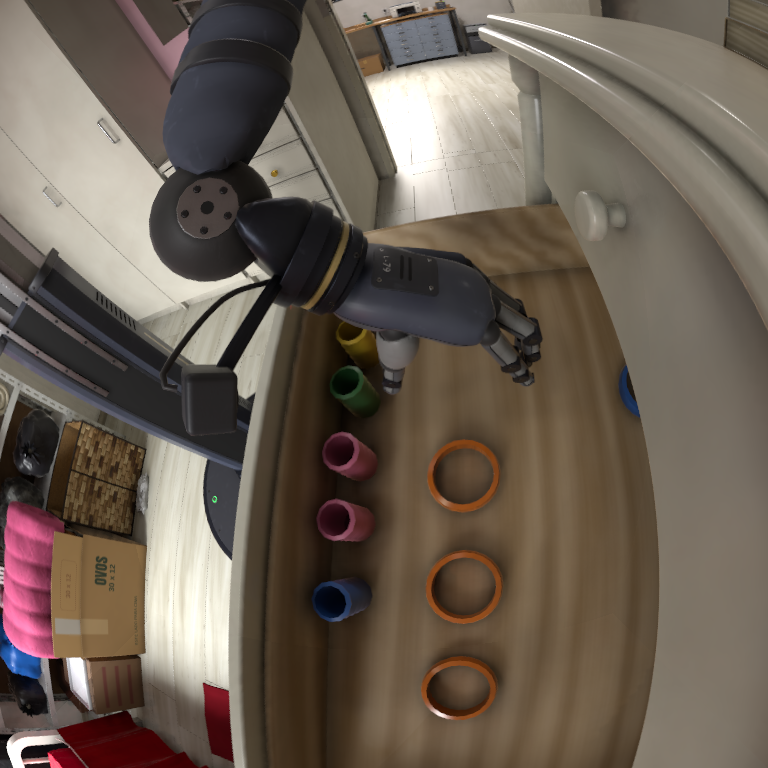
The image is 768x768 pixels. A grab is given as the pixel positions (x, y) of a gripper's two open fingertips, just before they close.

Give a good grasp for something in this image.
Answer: [[350, 628], [352, 567]]

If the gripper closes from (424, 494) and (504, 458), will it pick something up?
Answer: Yes

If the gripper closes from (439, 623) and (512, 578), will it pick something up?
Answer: Yes

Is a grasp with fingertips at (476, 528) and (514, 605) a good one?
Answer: No

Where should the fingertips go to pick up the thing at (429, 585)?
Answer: [[425, 566], [505, 604]]

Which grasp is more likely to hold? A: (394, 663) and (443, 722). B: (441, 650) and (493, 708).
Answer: B

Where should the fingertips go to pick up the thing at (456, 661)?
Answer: [[416, 677], [504, 691]]

